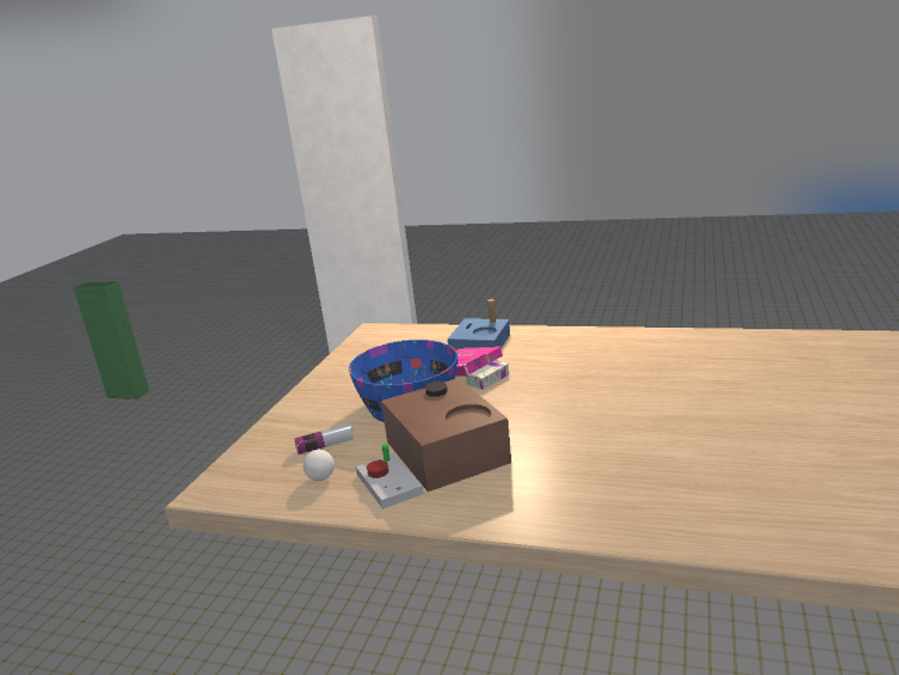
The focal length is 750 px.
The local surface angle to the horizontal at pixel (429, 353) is 77°.
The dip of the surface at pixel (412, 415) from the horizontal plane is 0°.
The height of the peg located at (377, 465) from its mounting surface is 0.008 m.
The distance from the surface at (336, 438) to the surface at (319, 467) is 0.087 m.
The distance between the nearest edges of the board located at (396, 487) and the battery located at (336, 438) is 0.075 m.
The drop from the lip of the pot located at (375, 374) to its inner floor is 0.062 m.
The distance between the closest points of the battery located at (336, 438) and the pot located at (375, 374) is 0.039 m.
